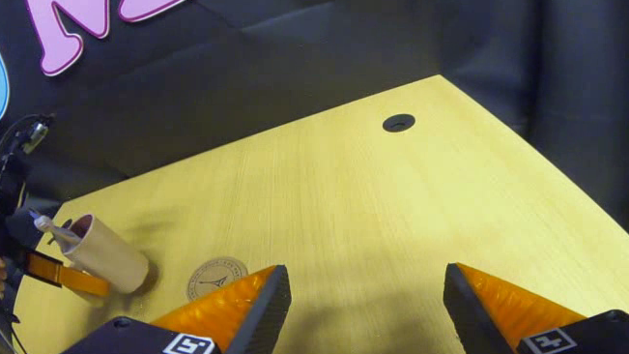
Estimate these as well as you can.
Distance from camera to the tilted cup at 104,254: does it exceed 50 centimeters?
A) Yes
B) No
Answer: B
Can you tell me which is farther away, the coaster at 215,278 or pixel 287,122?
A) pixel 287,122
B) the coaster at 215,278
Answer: A
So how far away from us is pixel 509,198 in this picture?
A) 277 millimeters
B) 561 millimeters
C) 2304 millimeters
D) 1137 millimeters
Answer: A
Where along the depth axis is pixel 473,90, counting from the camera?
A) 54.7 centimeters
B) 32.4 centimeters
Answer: A
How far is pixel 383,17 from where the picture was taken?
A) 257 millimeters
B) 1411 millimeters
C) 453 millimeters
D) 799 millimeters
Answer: C
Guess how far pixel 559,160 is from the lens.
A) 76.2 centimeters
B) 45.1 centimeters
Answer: B
